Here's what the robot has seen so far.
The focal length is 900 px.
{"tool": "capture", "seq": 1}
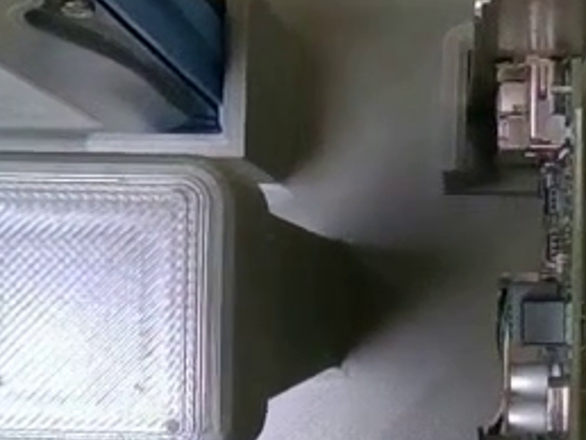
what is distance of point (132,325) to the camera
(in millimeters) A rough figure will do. ~82mm
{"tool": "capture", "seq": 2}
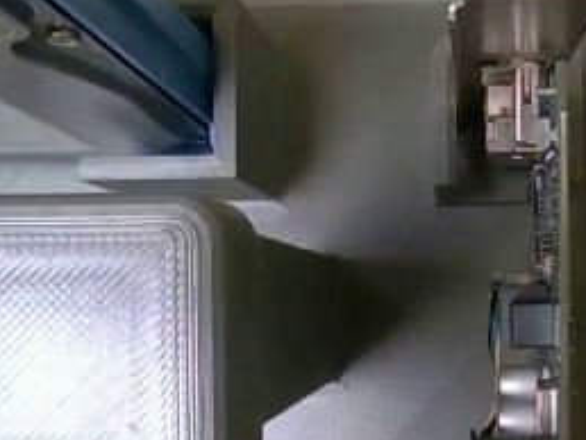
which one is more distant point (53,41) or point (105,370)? point (53,41)
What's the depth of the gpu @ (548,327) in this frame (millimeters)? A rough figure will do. ~147mm
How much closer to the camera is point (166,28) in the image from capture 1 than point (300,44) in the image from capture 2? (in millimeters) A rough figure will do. 62mm
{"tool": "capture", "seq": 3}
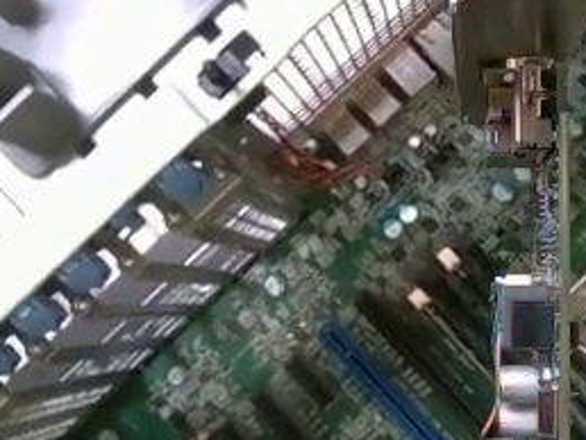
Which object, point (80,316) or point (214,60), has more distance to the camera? point (80,316)
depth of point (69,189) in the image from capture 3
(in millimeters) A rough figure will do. ~258mm
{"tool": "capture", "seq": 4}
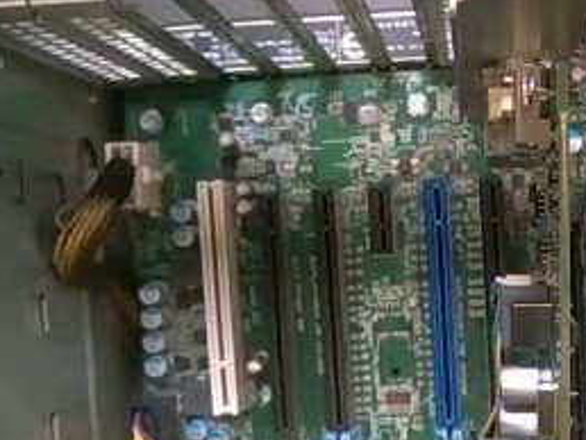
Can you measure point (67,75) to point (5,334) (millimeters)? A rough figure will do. ~96mm
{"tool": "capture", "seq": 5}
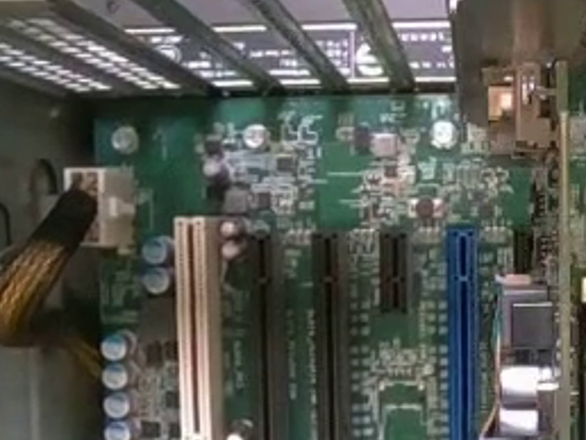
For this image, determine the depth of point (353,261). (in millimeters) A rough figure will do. ~280mm
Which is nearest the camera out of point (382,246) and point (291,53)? point (291,53)
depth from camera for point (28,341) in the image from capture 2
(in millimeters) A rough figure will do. ~83mm
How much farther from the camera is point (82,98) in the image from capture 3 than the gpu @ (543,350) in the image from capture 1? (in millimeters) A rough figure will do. 298mm
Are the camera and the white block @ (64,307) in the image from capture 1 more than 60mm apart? yep
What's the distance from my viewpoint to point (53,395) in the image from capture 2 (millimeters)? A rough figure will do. ~83mm
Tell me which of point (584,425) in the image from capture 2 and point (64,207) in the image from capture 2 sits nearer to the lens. point (64,207) in the image from capture 2
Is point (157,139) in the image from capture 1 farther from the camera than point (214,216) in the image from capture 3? nope
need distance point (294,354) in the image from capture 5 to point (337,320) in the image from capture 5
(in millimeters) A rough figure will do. ~18mm
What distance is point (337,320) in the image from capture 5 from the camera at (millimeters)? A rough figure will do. ~276mm
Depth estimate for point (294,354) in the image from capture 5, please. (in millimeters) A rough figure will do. ~282mm
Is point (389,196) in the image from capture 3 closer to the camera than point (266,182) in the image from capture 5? nope
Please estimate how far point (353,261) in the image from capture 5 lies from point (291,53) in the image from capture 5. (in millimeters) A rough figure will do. ~74mm
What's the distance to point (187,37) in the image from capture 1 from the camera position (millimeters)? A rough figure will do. ~173mm
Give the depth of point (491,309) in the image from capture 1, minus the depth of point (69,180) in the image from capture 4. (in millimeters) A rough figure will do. -115mm
